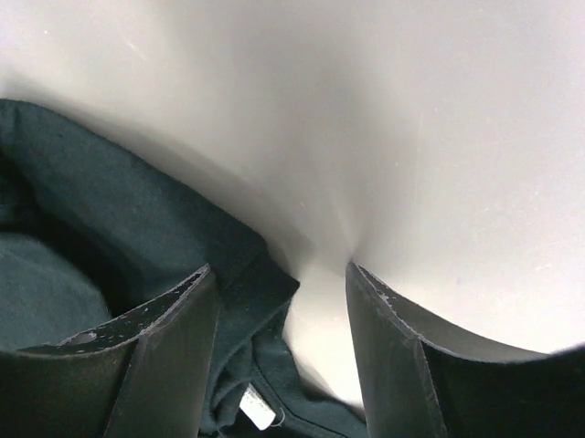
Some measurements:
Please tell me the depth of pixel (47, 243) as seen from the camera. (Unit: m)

0.152 m

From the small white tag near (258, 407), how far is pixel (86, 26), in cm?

18.3 cm

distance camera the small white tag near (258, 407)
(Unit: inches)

7.1 in

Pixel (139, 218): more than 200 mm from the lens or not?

no

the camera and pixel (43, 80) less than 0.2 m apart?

yes

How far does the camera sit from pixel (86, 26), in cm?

13.0 cm

